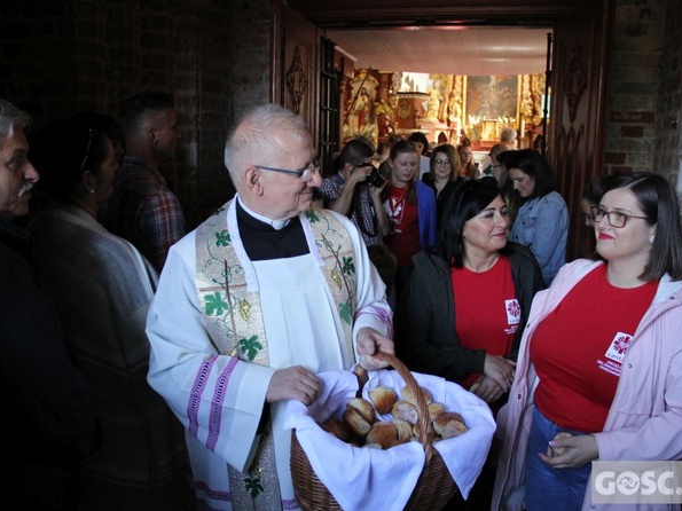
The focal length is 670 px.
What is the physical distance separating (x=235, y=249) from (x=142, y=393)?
28.1 inches

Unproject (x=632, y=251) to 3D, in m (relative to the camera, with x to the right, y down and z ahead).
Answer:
(0.88, -0.01, 2.02)

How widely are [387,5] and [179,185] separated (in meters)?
2.34

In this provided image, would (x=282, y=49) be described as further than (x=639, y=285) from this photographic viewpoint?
Yes

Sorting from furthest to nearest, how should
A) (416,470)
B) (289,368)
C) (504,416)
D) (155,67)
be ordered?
(155,67), (504,416), (289,368), (416,470)

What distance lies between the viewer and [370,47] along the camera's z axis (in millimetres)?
9506

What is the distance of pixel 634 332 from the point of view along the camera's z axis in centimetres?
197

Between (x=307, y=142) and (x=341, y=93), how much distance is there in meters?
9.26

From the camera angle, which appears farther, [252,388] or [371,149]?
[371,149]

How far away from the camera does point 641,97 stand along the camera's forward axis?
5.55 meters

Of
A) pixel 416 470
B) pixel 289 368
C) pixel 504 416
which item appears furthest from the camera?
pixel 504 416

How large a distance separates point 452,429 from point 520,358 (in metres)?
0.74

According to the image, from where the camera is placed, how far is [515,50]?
31.5 feet

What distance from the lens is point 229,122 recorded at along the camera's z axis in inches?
246

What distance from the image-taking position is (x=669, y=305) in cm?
188

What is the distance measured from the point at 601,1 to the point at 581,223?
159cm

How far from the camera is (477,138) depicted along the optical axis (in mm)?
16777

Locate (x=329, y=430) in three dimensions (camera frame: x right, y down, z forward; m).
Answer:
(-0.03, 0.44, 1.69)

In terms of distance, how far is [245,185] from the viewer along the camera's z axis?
6.70 ft

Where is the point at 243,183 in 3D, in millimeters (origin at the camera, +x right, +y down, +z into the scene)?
(-297, -219, 2049)

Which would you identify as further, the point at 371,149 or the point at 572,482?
the point at 371,149

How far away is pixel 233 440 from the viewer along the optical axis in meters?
1.89

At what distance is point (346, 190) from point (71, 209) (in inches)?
99.2
